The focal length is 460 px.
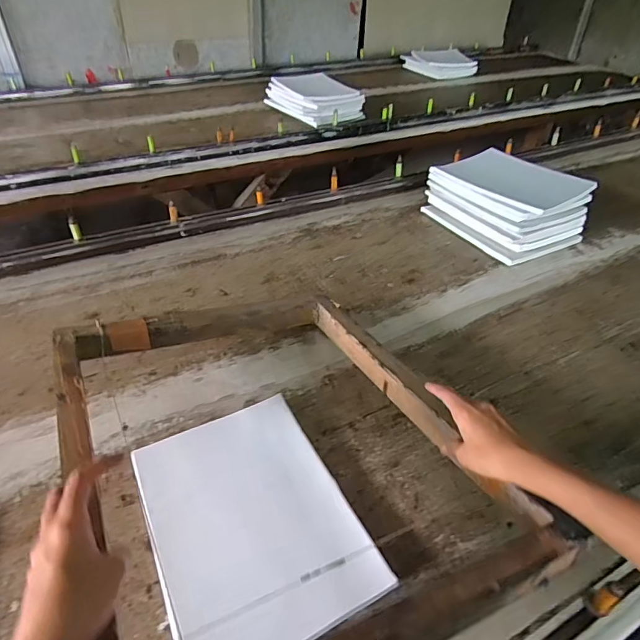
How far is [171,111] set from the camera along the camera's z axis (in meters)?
1.638

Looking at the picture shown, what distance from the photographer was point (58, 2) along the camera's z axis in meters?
1.896

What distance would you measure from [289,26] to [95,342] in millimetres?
2278

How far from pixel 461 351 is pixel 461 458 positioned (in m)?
0.309

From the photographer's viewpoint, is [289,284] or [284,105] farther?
[284,105]

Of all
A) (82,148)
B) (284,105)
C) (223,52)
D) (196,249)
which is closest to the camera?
(196,249)

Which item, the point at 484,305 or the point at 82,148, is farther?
the point at 82,148

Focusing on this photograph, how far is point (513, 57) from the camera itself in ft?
7.933

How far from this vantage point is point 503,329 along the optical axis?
2.515 ft

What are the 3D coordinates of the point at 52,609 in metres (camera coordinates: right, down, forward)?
(-0.157, 0.170, 0.272)

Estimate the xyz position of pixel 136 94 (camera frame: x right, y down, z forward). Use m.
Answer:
(-0.695, -0.852, 1.748)

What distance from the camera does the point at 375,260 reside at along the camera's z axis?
0.924m

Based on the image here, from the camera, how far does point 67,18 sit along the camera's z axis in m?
1.935

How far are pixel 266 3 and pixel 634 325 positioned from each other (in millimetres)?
2259

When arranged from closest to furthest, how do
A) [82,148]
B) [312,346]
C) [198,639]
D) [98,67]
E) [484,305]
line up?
[198,639] < [312,346] < [484,305] < [82,148] < [98,67]

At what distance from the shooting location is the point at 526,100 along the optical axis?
1741 mm

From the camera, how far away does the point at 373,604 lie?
444 mm

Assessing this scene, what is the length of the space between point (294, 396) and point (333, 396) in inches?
2.16

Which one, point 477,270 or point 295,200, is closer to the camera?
point 477,270

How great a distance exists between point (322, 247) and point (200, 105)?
3.525ft

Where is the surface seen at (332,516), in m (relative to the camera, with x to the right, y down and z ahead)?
(0.013, 0.213, 0.501)

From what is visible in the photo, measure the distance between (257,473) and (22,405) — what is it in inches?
13.59

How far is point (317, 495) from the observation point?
521 millimetres
